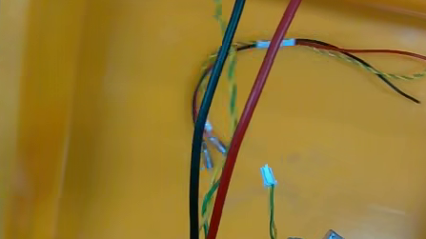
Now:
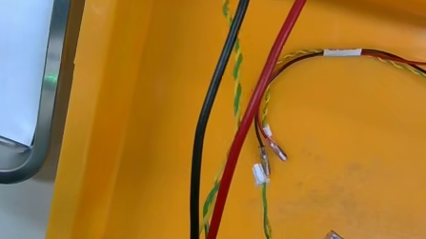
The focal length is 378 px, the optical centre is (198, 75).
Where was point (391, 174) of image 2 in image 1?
[332, 162]
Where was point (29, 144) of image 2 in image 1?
out of view
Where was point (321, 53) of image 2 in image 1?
[254, 45]
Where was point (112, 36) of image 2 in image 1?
[31, 37]
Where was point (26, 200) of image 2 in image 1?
out of view
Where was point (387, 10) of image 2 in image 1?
[317, 0]
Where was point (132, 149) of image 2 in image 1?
[76, 148]
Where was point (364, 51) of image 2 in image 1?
[297, 41]
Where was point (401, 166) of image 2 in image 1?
[342, 153]
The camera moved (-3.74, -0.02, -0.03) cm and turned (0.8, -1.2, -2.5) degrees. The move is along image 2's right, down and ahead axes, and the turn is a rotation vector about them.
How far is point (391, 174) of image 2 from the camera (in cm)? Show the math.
Same point in image 1: (332, 162)
Lens distortion: small
Without the rotation = (332, 162) rotated by (-0.8, 1.2, 2.5) degrees = (337, 174)
Parallax in x = 337 - 391 = -54 px
Pixels from centre = 337 - 198 = 139 px
Depth = (focal length * move right - pixels from centre * move ahead) / parallax = (378 * (-3.74) - 139 * (-0.03)) / (-54) = (-1413.72 - (-4.17)) / (-54) = -1409.55 / (-54) = 26.1 cm
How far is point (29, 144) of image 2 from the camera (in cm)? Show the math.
Same point in image 1: out of view, so can't triangulate
Depth by eye: about 27.9 cm
